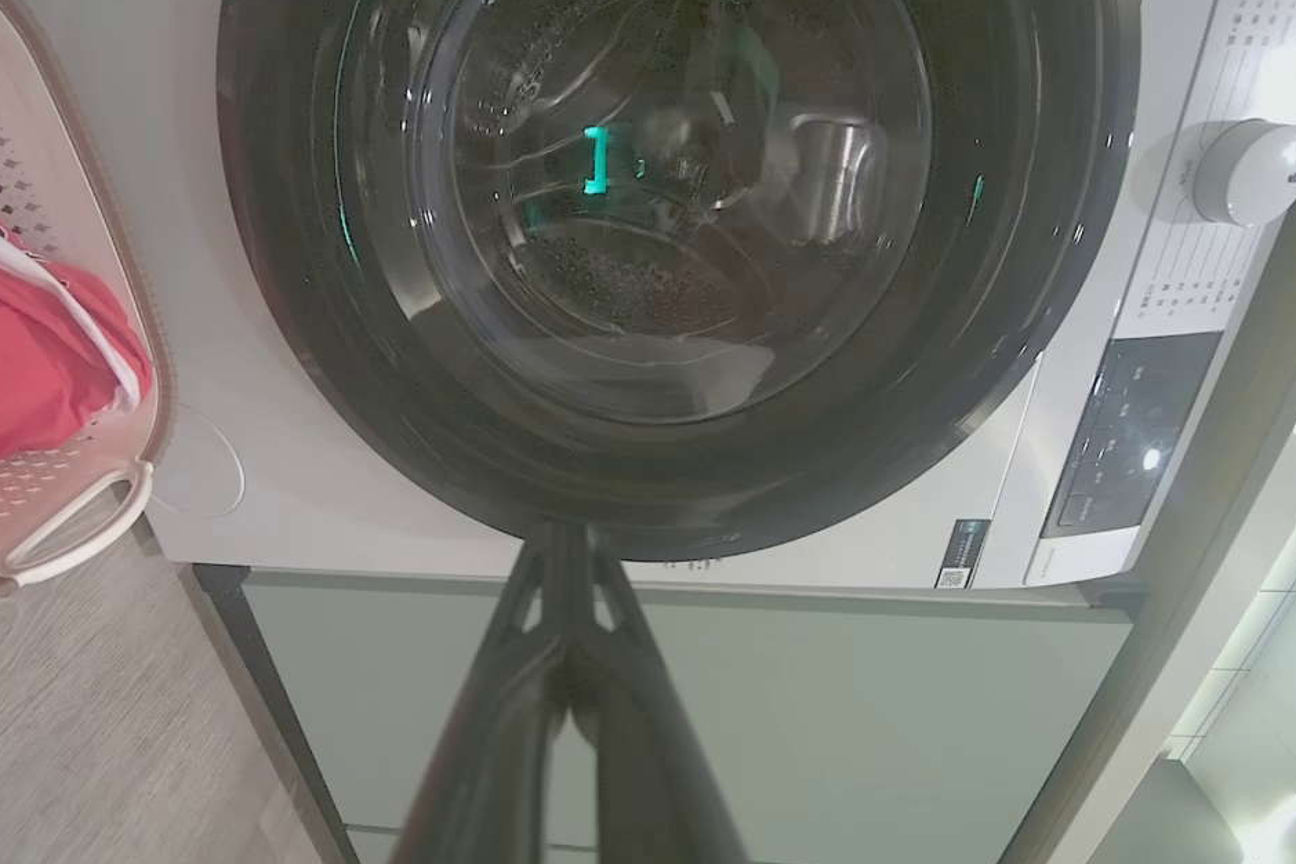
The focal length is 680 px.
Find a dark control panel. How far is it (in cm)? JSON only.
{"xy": [1120, 425], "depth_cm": 46.5}
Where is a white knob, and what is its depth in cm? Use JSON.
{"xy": [1252, 169], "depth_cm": 35.8}
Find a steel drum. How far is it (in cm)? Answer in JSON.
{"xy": [602, 275], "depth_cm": 47.1}
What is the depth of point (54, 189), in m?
0.40
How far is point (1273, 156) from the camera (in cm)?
35.3
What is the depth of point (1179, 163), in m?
0.37
